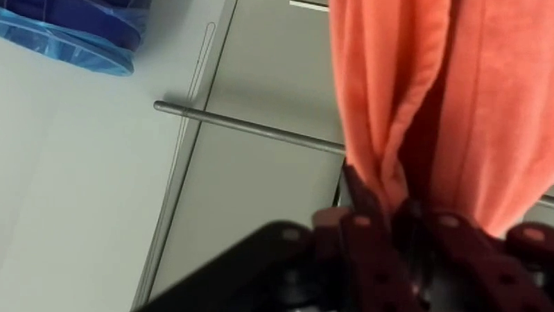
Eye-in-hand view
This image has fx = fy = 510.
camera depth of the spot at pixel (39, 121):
7.9 feet
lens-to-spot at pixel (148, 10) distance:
6.6 feet
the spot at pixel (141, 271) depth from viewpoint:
7.6 feet
